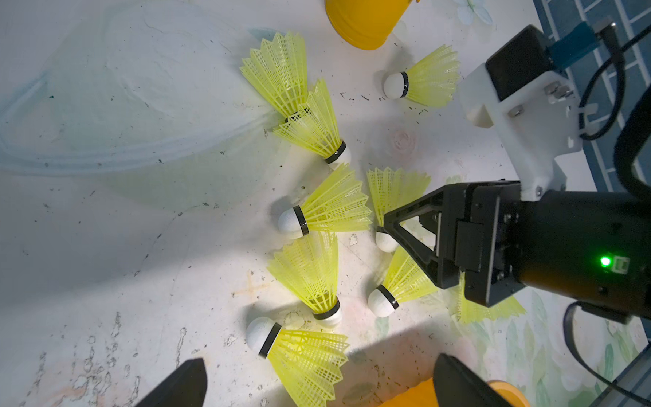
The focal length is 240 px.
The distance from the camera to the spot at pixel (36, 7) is 19.7 centimetres.
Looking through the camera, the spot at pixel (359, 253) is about 25.9 centimetres away.
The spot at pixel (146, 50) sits 22.1 centimetres from the camera.
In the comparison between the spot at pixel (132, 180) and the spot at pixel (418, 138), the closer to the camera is the spot at pixel (132, 180).
